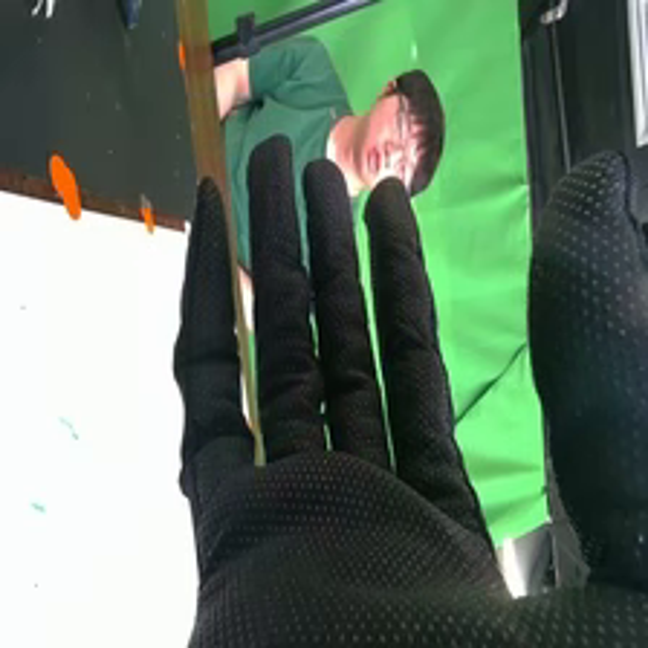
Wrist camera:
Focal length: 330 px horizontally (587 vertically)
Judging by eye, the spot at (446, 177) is 1.5 metres from the camera.
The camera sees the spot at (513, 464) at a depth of 1.5 metres.
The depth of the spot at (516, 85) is 1.5 metres.
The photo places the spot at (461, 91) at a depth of 1.4 metres.
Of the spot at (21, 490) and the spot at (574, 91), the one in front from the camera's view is the spot at (21, 490).
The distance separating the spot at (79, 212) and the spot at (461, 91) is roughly 1.5 metres.
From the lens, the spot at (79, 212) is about 0.2 metres away.
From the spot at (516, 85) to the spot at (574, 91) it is 1.6 metres.
